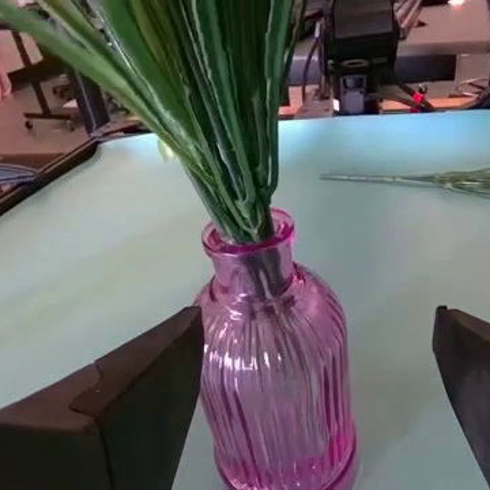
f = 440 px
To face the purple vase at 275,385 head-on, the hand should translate 1.2 centimeters left and 3.8 centimeters down.
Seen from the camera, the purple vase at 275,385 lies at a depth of 14.8 centimeters.
